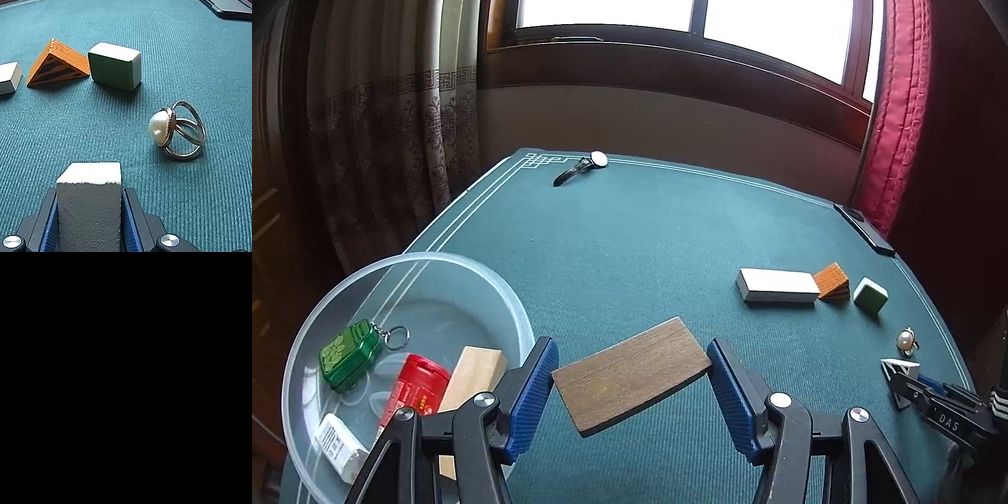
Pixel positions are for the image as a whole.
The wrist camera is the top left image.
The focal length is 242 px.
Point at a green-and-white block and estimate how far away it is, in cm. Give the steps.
Pixel: (115, 71)
Edges: (88, 61), (141, 73)
Size in the image = √((141 - 88)² + (73 - 61)²) = 54 px
Physical size ≈ 4.4 cm
Depth = focal length × physical size / size in the image = 242 × 4.4 / 54 = 19.7 cm
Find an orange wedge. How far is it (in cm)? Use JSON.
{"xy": [58, 63], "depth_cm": 20.1}
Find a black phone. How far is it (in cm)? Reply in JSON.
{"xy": [223, 2], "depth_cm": 29.6}
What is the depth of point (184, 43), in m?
0.234
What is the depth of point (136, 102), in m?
0.182
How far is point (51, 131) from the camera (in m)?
0.175
